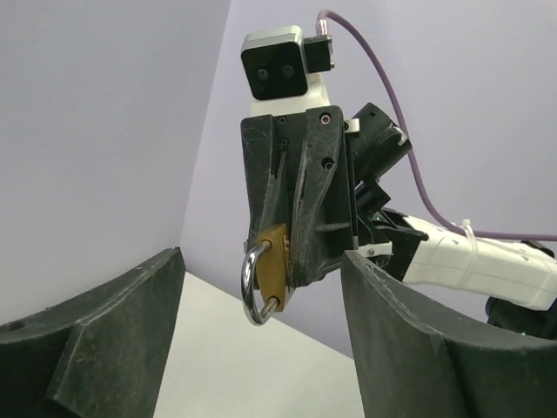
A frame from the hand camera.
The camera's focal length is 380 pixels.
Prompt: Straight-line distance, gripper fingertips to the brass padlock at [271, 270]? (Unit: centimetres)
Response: It measures 2.7 centimeters.

